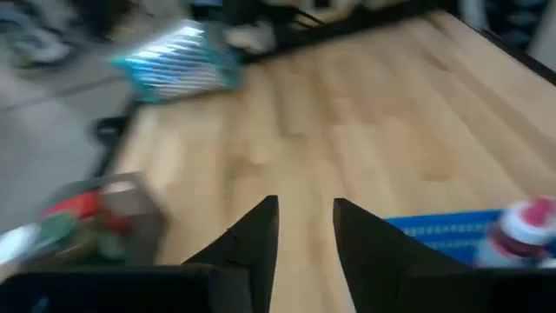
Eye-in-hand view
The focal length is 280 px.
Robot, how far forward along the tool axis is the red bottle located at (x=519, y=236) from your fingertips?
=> The red bottle located at (x=519, y=236) is 7.2cm ahead.
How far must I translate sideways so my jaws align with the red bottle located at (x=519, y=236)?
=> Something like 16.0cm right.
